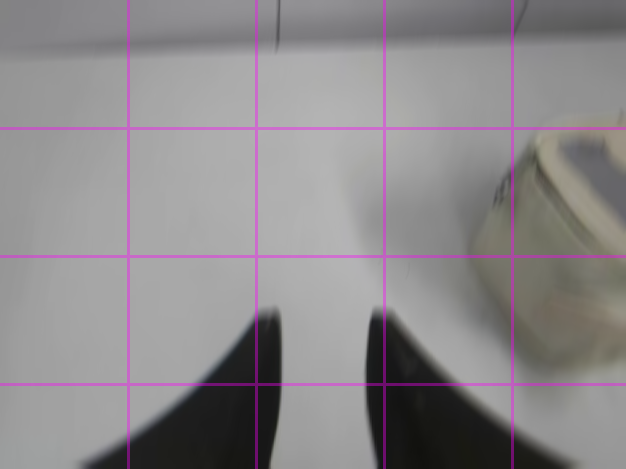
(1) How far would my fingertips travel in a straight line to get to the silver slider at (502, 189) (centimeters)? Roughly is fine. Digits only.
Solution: 30
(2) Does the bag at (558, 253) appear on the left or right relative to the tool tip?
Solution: right
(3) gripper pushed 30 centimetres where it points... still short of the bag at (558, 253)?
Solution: no
